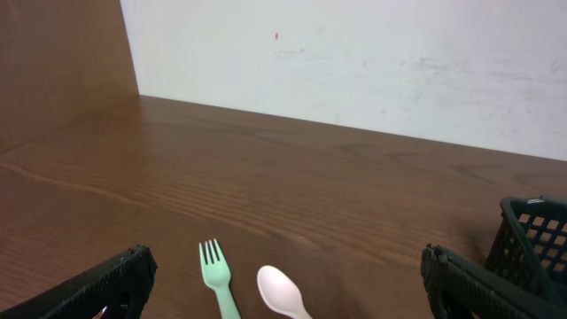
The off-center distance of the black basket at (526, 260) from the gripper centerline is 17.8 cm right.
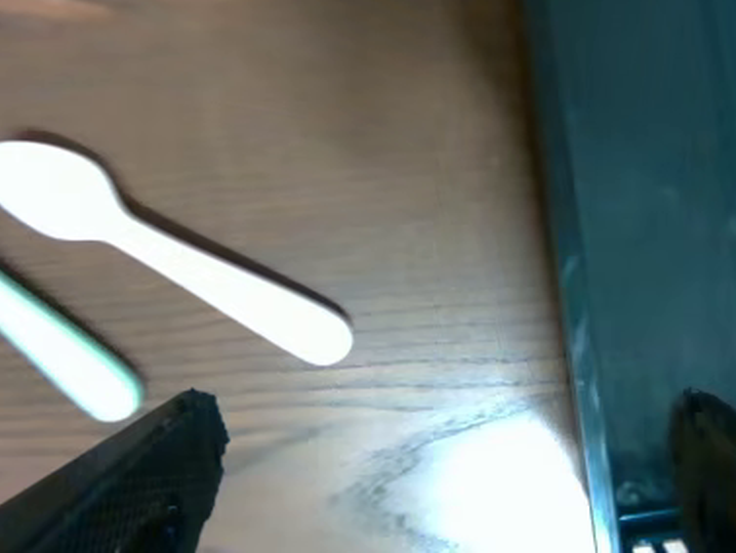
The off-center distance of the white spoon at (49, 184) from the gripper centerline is 15.8 cm left.
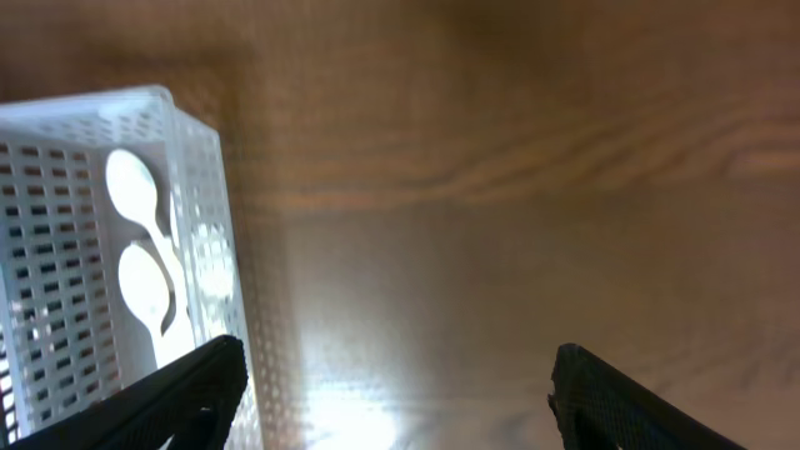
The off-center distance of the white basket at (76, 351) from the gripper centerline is 23.4 cm left.
